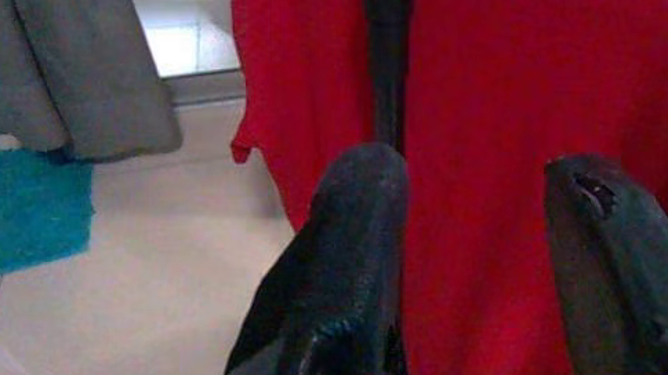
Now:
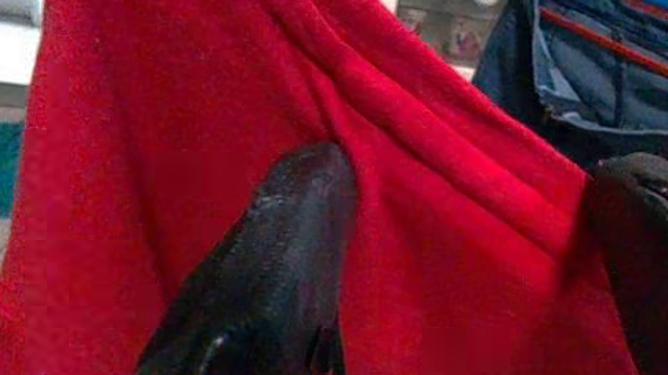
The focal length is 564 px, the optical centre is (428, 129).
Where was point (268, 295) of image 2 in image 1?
on the gripper
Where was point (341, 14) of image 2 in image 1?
moved
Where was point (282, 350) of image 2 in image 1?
on the gripper
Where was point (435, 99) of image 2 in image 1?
moved
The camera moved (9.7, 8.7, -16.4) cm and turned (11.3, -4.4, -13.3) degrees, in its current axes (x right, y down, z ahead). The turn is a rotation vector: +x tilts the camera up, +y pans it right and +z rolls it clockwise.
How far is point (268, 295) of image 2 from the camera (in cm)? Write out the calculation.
In image 1: it moves with the camera, so can't triangulate
Depth: about 6.1 cm
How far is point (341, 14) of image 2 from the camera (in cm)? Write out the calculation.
In image 1: it moved, so can't triangulate
Depth: about 9.4 cm
